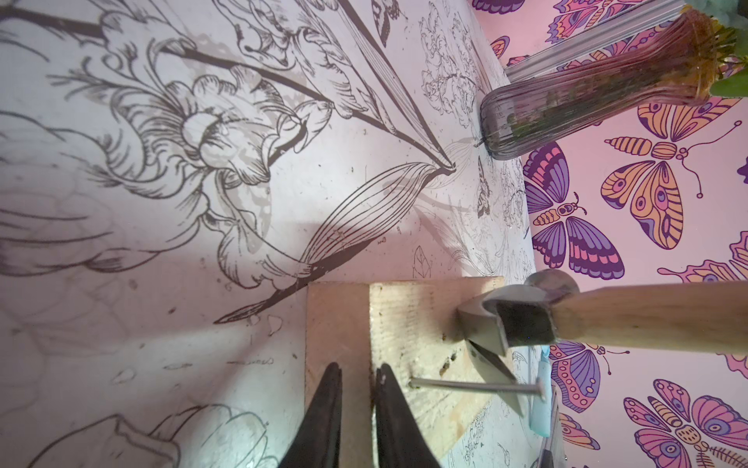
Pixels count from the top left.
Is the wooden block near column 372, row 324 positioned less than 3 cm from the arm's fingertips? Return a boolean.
true
